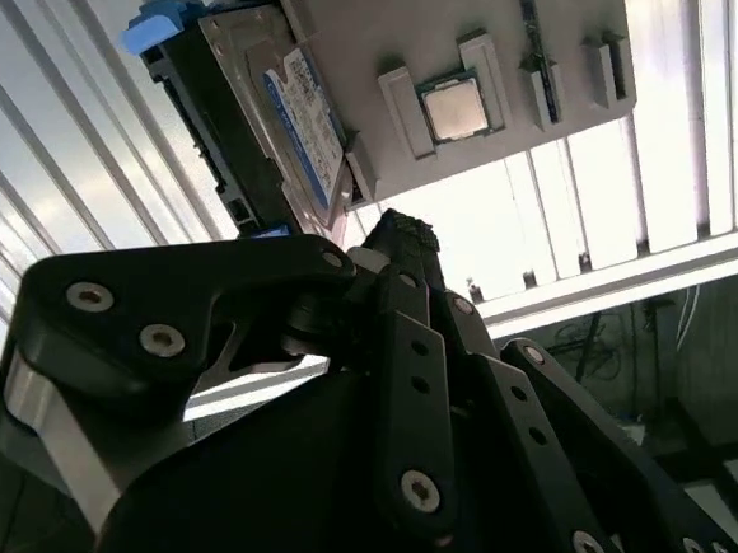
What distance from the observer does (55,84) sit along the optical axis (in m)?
0.31

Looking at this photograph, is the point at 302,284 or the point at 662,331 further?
the point at 662,331

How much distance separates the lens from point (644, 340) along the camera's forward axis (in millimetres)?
1411

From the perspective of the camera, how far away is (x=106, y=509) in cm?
6.2

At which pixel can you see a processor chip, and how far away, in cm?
[452, 108], 29.0 cm

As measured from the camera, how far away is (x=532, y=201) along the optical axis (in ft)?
1.10

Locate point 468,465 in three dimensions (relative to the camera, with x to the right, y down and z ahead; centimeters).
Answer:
(1.6, 3.1, 8.2)

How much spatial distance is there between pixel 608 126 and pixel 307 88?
0.19 metres

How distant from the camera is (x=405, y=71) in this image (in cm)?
28.0

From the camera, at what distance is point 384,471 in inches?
2.51

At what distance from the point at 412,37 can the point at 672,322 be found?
138.7cm

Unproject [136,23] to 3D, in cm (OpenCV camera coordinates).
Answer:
(-6.5, -7.1, 13.9)

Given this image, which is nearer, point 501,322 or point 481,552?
point 481,552

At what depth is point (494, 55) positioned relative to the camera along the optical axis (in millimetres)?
274

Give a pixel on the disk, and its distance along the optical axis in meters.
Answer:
[285,136], 0.188 meters

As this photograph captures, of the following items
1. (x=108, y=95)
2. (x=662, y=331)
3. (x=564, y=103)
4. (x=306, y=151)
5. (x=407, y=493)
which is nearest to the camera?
(x=407, y=493)

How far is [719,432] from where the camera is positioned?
158.7cm

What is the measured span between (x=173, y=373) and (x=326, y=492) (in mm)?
26
